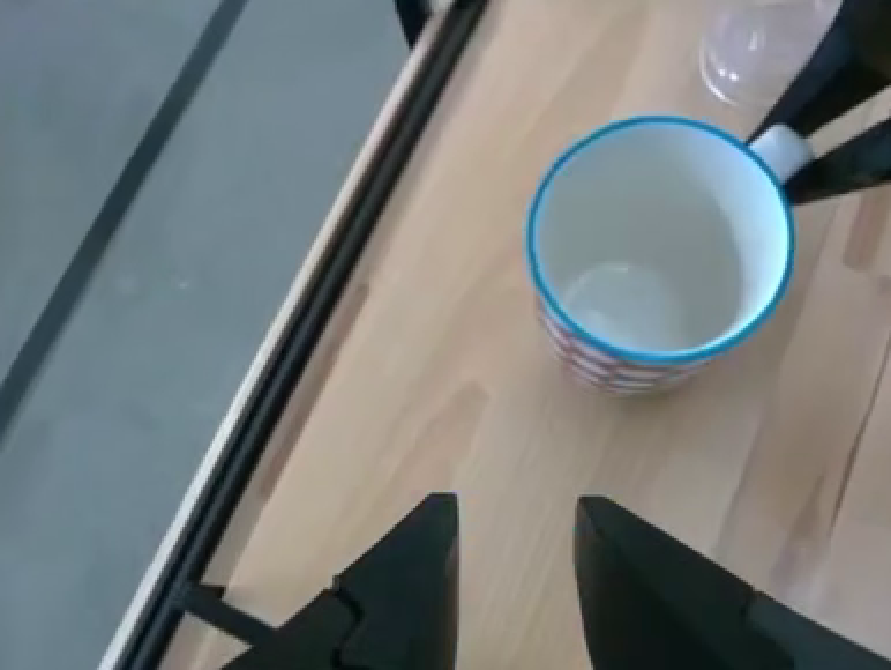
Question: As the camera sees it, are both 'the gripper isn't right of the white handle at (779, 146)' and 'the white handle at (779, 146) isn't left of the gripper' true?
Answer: Yes

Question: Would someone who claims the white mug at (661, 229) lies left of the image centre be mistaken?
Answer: Yes

